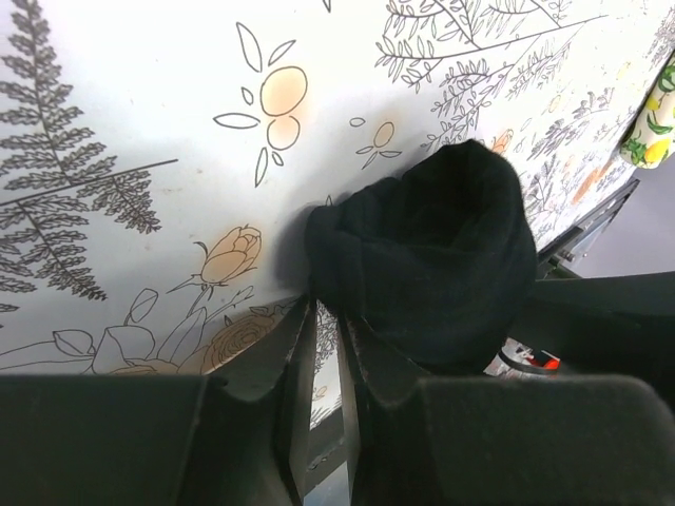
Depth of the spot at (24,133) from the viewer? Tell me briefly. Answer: Close to 0.063 m.
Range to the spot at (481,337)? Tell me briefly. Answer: Depth: 0.134 m.
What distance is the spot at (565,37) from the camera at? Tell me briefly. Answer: Depth: 0.171 m.
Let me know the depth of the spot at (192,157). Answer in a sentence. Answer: It's roughly 0.085 m from the lens.
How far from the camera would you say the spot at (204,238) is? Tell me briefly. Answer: 0.100 m, roughly.
